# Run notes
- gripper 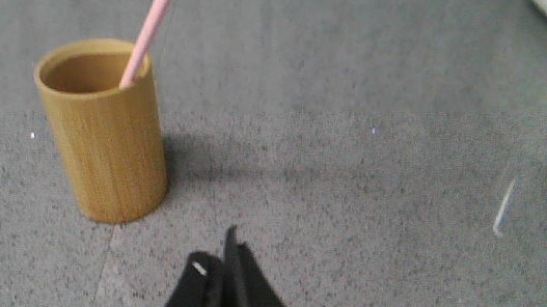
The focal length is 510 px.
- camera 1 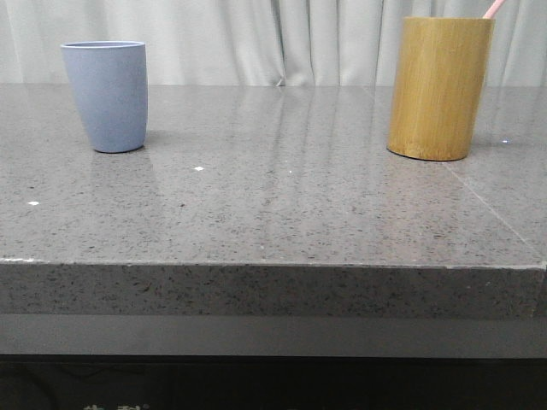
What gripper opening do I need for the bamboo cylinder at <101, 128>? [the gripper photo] Approx. 0.078 m
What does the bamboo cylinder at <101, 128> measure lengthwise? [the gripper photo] Approx. 0.145 m
